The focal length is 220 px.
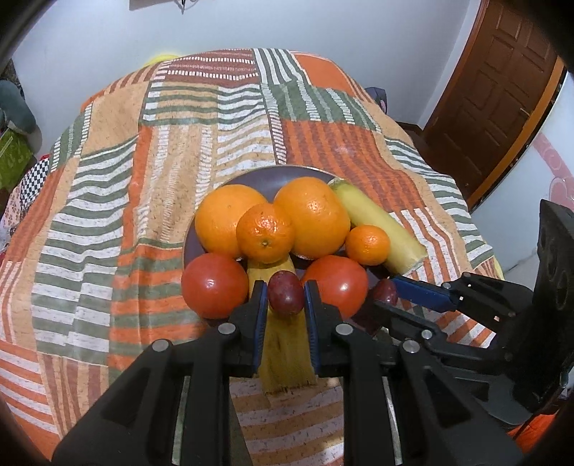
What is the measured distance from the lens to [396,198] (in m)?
0.251

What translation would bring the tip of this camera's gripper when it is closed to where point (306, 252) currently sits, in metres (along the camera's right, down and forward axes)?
(0.014, -0.019, 0.030)

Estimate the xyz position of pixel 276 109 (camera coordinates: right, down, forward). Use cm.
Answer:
(-1.7, -18.0, 29.2)

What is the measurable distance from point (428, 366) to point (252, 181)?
20.8 centimetres

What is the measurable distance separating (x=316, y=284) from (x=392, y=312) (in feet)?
0.188

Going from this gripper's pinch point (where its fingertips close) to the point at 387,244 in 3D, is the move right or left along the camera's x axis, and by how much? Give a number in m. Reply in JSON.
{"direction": "right", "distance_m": 0.073}

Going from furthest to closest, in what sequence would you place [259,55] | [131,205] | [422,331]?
1. [259,55]
2. [131,205]
3. [422,331]

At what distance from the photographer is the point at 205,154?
0.257 metres

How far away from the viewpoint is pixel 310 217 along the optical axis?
152 mm

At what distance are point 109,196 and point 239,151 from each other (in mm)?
182

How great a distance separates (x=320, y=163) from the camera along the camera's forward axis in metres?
0.281

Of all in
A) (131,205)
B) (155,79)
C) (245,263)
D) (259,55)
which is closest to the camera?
(245,263)

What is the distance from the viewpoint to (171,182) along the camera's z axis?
8.30 inches

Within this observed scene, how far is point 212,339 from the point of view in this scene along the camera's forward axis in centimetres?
7.2

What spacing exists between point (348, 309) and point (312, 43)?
133.4 centimetres

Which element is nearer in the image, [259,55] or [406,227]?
[406,227]

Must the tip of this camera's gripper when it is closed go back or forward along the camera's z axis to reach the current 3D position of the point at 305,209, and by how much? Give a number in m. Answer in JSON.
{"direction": "forward", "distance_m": 0.022}

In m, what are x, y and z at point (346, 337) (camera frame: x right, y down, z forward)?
(0.022, 0.040, 0.074)

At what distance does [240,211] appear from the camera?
0.159 m

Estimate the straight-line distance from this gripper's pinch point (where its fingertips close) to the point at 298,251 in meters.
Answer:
0.038

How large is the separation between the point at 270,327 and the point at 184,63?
1.528ft

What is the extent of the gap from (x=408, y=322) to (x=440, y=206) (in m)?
0.226

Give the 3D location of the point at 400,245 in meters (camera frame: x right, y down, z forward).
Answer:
(0.090, 0.011, 0.161)

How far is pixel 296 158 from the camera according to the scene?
276 mm

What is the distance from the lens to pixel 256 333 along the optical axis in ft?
0.261

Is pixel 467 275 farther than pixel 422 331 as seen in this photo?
Yes
